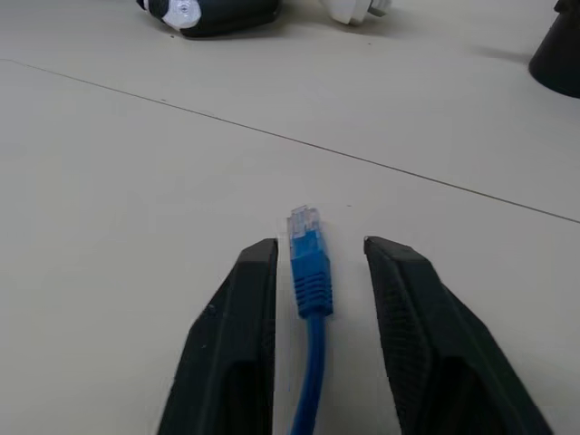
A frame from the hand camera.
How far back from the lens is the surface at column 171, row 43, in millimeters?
238 millimetres
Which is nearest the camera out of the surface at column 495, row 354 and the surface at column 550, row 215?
the surface at column 495, row 354
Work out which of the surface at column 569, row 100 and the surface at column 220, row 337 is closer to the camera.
the surface at column 220, row 337
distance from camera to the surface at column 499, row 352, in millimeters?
61 millimetres
